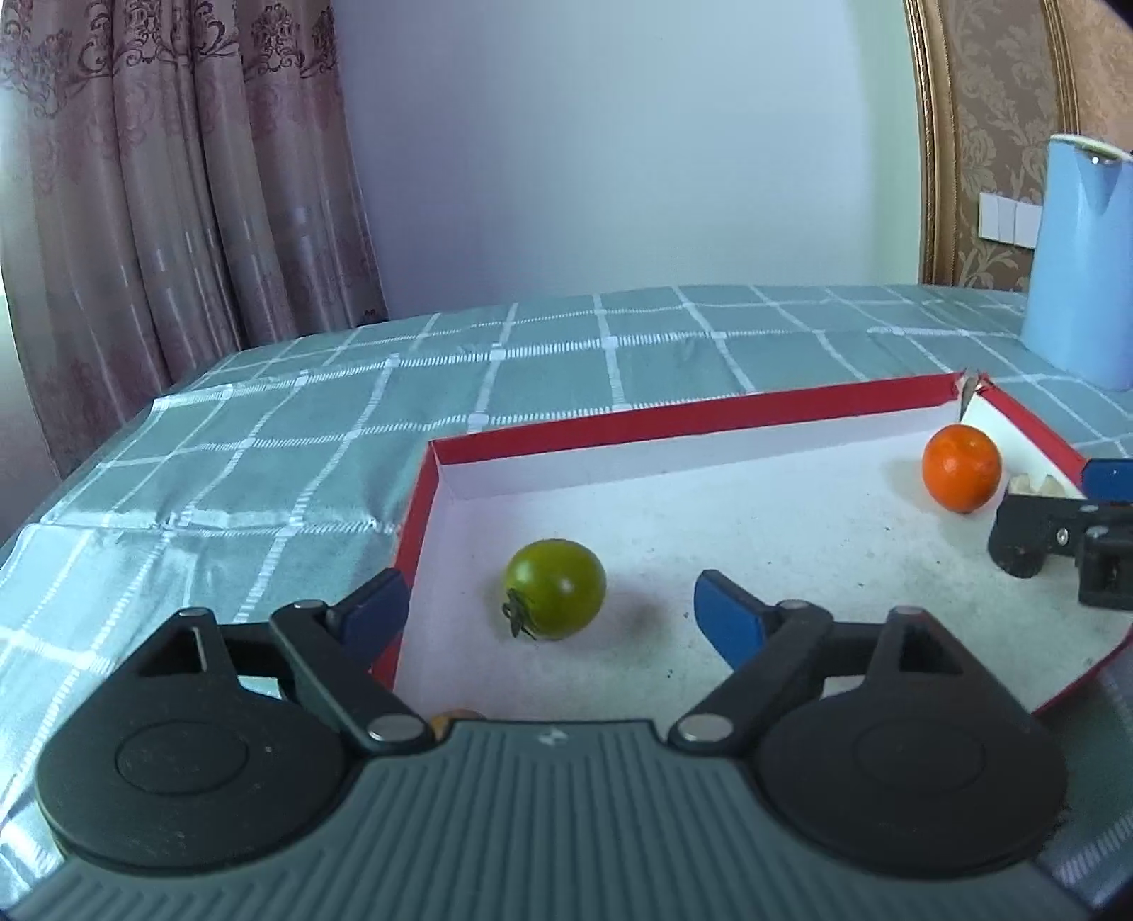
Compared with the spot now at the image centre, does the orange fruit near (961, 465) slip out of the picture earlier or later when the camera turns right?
Later.
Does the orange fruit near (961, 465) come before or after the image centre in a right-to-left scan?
Before.
